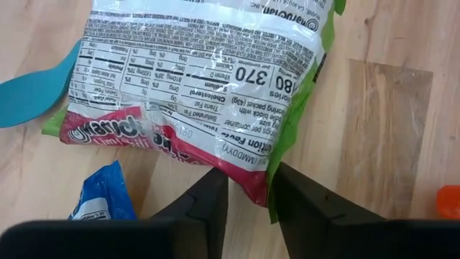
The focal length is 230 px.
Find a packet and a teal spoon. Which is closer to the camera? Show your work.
Packet: pixel (195, 72), depth ≈ 9.7 cm
Teal spoon: pixel (31, 93), depth ≈ 15.2 cm
Depths: 9.7 < 15.2
Closer: packet
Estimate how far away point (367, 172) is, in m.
0.114
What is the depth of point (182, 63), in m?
0.098
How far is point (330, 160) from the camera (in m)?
0.118
